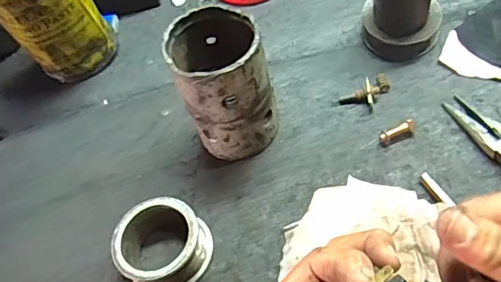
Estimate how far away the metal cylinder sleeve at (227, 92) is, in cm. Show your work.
Edge pixels: (192, 9), (257, 155)
Physical span ≈ 12.4 cm
Apparent span = √((257 − 192)² + (155 − 9)²) = 160 px
Focal length ≈ 500 px
Distance = focal length × physical span / apparent span = 500 × 12.4 / 160 = 38.8 cm
